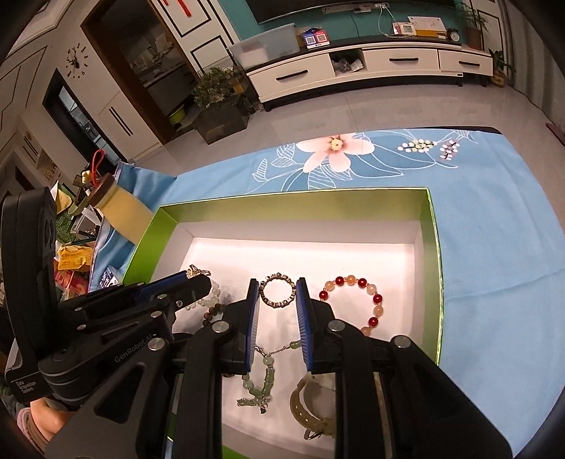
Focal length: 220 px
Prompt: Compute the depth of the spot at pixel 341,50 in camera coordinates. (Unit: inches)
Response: About 41.4 in

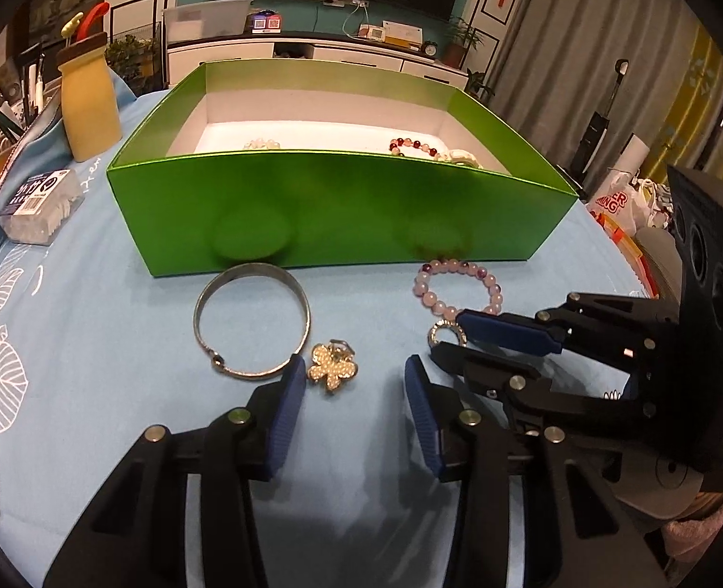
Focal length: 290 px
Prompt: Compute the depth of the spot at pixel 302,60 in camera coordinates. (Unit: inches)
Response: About 8.1 in

